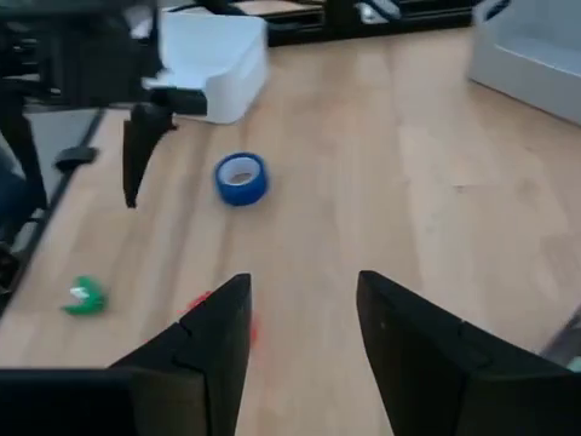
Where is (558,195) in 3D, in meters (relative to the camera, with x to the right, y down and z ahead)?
(0.262, -0.022, 0.400)

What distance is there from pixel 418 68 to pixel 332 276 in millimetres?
344

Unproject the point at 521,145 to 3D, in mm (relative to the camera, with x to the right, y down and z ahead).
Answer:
(252, -79, 445)

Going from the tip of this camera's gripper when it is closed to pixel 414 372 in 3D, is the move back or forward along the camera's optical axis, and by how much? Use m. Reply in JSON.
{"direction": "back", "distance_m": 0.035}

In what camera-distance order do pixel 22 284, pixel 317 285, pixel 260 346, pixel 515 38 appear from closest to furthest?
pixel 260 346
pixel 317 285
pixel 22 284
pixel 515 38

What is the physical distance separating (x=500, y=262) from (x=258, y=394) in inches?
9.57

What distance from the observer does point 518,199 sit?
1.321ft

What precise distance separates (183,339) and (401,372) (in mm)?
44

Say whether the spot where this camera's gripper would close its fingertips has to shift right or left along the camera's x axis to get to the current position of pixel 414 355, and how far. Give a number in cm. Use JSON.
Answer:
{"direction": "right", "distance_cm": 2.0}

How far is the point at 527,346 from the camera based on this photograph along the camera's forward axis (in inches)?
12.50

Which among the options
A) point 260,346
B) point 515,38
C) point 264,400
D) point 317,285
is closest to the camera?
point 264,400

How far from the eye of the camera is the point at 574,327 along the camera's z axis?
305 millimetres

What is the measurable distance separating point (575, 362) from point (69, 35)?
40.9 cm

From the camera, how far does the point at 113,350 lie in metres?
0.351

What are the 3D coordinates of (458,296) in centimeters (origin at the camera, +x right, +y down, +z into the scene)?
(14.5, 6.8, 34.9)

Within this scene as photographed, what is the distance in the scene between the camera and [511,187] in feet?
1.354

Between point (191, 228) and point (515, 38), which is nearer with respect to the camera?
point (191, 228)

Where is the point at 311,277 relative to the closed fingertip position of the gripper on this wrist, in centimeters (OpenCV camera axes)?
(1.6, 3.8, 26.6)

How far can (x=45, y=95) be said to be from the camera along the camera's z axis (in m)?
0.254

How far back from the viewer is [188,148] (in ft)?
1.676

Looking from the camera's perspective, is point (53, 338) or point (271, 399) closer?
point (271, 399)

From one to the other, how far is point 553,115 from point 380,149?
199 mm

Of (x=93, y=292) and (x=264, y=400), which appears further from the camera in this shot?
(x=93, y=292)

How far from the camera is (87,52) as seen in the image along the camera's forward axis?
0.242m

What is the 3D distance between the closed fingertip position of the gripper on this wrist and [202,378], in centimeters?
5.6

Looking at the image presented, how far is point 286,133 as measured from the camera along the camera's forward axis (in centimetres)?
50.3

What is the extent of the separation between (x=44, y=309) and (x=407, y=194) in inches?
15.62
